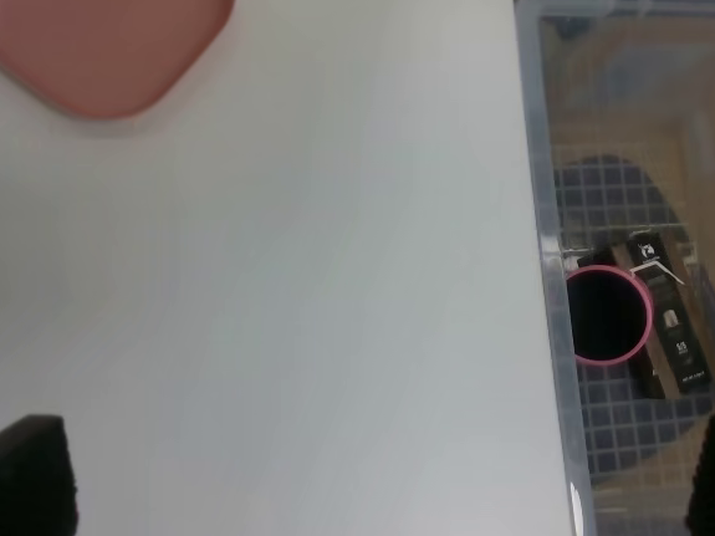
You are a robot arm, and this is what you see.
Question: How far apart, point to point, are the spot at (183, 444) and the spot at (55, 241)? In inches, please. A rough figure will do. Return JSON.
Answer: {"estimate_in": 5}

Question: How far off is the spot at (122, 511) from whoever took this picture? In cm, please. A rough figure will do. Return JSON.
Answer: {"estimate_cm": 41}

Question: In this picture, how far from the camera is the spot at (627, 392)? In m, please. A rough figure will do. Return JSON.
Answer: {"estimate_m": 0.71}

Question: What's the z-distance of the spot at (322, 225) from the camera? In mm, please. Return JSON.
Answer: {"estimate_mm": 459}

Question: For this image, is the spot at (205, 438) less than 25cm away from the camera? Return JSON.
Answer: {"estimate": false}

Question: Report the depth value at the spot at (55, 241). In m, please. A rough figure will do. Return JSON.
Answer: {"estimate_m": 0.43}

